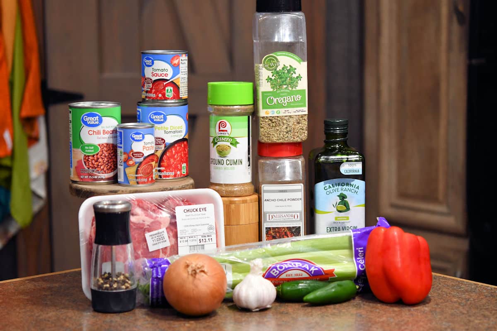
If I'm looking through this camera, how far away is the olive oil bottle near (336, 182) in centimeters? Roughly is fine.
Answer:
131 centimeters
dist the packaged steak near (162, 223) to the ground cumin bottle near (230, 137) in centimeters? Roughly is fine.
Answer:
15 centimeters
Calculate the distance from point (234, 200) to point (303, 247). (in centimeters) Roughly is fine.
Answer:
12 centimeters
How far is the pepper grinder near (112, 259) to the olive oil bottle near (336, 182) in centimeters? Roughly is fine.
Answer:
33 centimeters
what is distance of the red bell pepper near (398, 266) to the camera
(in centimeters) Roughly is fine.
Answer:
121 centimeters
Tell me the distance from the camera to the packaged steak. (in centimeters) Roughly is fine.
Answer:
127 centimeters
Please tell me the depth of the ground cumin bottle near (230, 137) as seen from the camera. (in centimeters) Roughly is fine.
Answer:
131 centimeters
